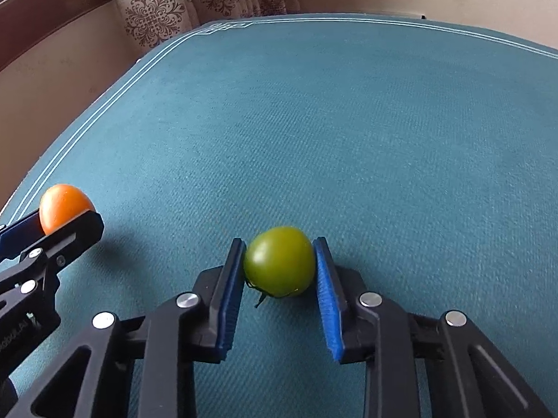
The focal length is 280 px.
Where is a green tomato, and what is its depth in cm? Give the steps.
Position in the image: (280, 257)
Opposite edges: (274, 227), (283, 296)
Size in pixels = √((283 - 274)² + (296 - 227)²) = 70 px
Physical size ≈ 2.7 cm
Distance = focal length · physical size / size in pixels = 280 · 2.7 / 70 = 10.8 cm
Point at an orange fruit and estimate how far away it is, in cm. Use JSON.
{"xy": [62, 201], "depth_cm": 12.4}
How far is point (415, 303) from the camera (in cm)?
10.8
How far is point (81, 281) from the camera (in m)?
0.140
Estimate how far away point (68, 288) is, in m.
0.137
